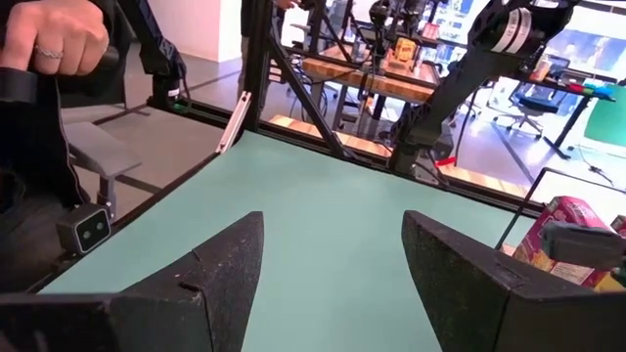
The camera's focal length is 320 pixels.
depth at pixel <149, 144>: 232.0 centimetres
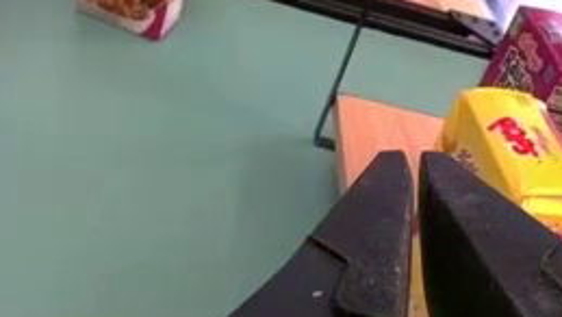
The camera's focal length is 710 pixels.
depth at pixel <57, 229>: 39.6 centimetres
